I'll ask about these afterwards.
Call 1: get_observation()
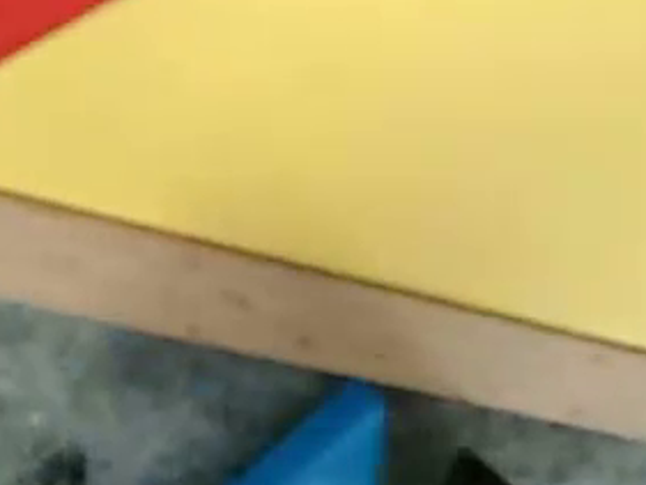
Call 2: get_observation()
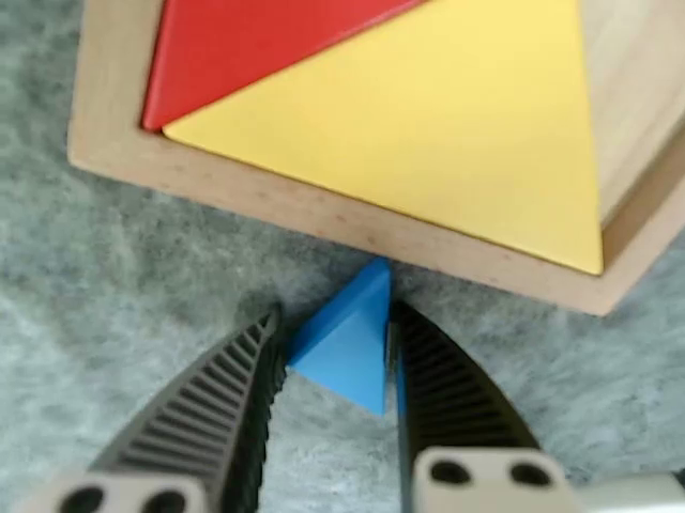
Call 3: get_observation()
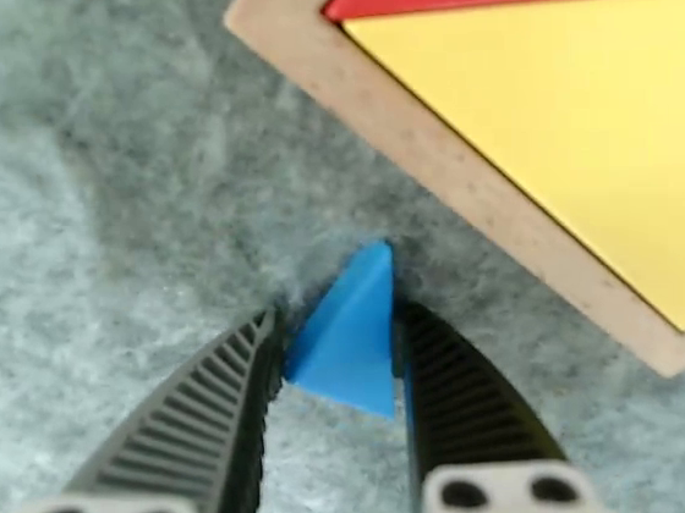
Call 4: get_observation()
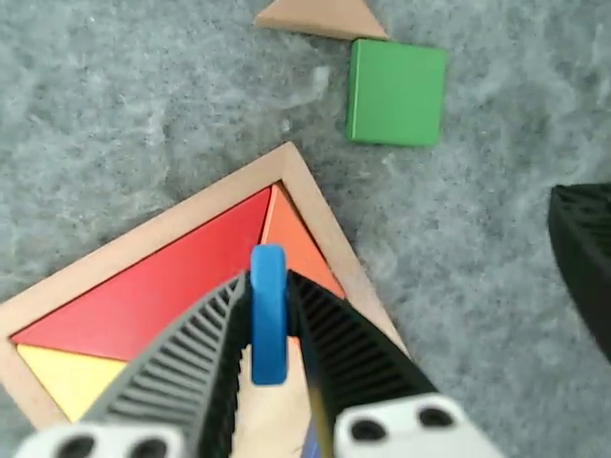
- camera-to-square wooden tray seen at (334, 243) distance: 0.156 metres
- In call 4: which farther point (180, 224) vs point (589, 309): point (180, 224)
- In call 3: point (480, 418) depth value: 0.090 metres
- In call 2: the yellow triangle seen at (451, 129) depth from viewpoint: 0.087 metres
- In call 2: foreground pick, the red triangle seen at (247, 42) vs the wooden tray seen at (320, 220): the red triangle
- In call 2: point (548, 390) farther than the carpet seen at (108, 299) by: 0.039 metres
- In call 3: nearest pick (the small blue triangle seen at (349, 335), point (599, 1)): point (599, 1)
